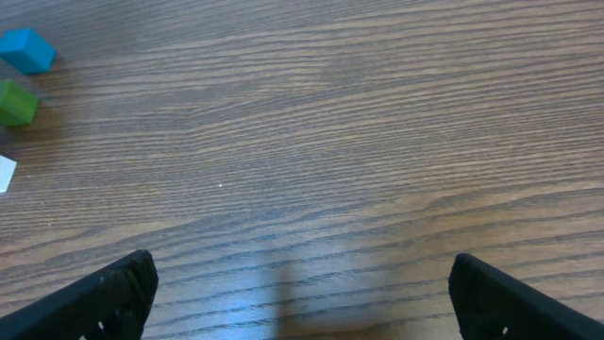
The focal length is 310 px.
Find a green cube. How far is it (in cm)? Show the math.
Location: (14, 102)
Edge pixels: (19, 85), (19, 125)
Apparent size = 125 - 85 = 40 px
Physical size ≈ 3.3 cm
Depth = focal length * physical size / apparent size = 310 * 3.3 / 40 = 25.6 cm
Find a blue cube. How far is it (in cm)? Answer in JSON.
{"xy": [26, 49], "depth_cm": 27.4}
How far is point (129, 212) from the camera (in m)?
0.215
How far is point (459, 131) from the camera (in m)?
0.207
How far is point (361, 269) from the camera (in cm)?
18.0
